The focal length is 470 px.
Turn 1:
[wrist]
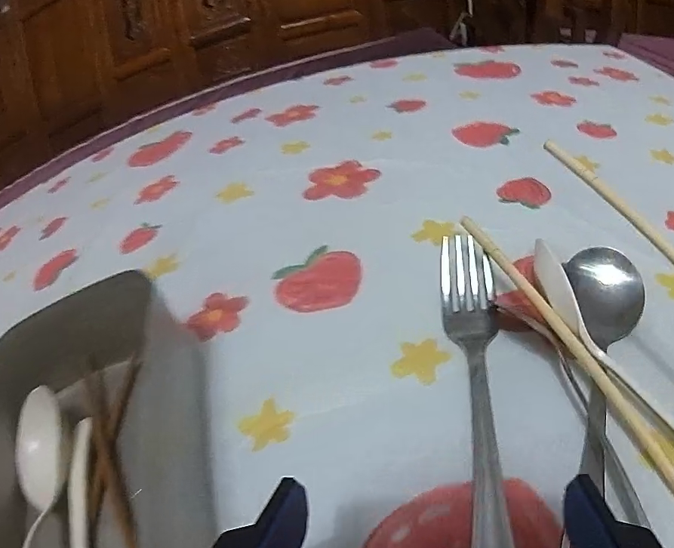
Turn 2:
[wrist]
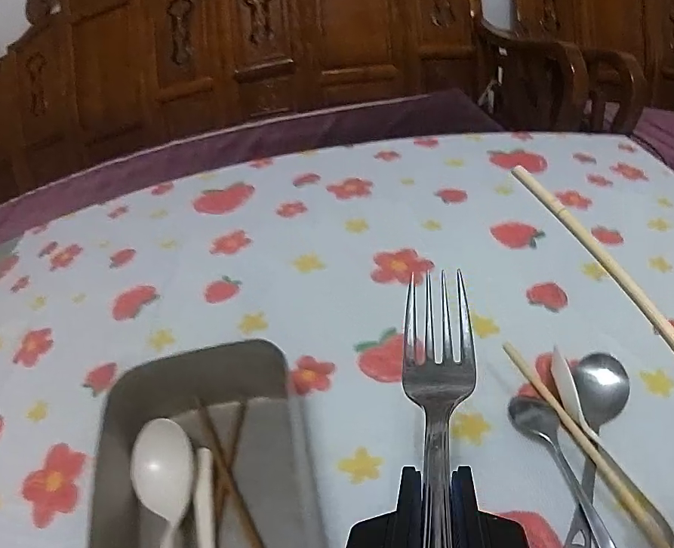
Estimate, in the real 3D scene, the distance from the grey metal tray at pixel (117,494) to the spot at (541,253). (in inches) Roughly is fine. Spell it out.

Sixteen inches

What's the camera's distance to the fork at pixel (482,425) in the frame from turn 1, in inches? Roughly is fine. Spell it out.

Seven inches

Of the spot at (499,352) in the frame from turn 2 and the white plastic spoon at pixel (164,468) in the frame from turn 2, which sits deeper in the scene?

The spot at (499,352) in the frame from turn 2

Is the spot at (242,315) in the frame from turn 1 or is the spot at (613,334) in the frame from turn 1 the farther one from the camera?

The spot at (242,315) in the frame from turn 1

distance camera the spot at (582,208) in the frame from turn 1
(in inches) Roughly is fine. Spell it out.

Ten inches

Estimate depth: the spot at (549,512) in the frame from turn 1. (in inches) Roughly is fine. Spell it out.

Five inches

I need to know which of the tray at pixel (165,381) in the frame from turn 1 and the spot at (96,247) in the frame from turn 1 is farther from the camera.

The spot at (96,247) in the frame from turn 1

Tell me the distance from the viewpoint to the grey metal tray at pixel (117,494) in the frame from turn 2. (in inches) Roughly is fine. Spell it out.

Nine inches

